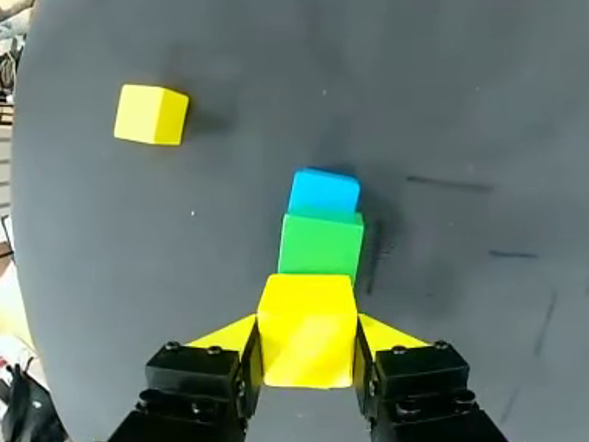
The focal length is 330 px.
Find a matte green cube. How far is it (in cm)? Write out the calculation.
Pixel: (320, 243)
Edge pixels: (282, 238), (359, 248)
Size in the image = √((359 - 282)² + (248 - 238)²) = 78 px
Physical size ≈ 2.9 cm
Distance = focal length · physical size / size in the image = 330 · 2.9 / 78 = 12.3 cm
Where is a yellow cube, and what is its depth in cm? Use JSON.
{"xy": [149, 110], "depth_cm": 15.2}
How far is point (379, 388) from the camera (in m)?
0.07
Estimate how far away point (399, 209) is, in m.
0.17
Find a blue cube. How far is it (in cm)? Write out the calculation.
Pixel: (317, 189)
Edge pixels: (292, 189), (358, 199)
Size in the image = √((358 - 292)² + (199 - 189)²) = 67 px
Physical size ≈ 3.0 cm
Distance = focal length · physical size / size in the image = 330 · 3.0 / 67 = 14.8 cm
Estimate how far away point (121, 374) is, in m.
0.22
